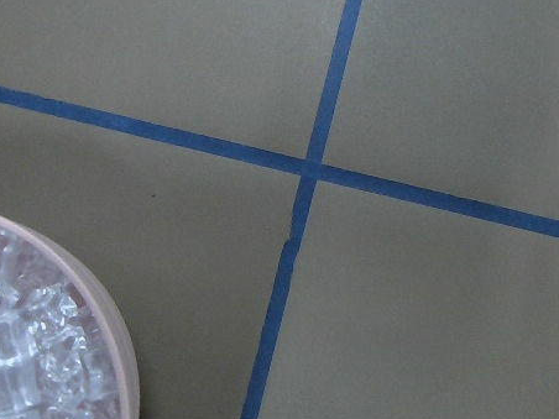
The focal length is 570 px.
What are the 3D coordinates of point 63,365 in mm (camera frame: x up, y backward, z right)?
(-78, -301, -108)

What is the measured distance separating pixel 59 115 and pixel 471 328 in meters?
0.282

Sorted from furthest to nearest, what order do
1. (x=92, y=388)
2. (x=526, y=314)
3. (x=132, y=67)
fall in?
(x=132, y=67) → (x=526, y=314) → (x=92, y=388)

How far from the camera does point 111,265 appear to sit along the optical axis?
35.6 cm

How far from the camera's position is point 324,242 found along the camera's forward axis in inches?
13.62

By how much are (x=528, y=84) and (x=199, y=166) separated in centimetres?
20.7

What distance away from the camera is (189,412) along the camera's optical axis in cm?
35.1

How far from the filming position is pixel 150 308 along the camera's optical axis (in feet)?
1.160

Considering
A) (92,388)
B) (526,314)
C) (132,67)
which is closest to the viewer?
(92,388)

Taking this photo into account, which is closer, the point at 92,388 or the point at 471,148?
the point at 92,388

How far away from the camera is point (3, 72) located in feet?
1.194

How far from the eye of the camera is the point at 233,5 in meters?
0.353

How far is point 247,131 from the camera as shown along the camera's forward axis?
1.150 feet

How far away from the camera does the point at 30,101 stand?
36.2 cm

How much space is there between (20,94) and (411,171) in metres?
0.247

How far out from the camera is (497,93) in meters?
0.338

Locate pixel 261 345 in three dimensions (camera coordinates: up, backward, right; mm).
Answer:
(-81, -348, -10)

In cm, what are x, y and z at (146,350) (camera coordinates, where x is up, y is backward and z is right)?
(-8.4, -35.3, -7.9)

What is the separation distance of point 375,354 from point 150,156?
0.181 meters

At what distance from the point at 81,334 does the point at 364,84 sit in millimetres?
211

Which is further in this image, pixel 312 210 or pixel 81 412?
pixel 312 210

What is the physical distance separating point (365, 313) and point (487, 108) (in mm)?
145
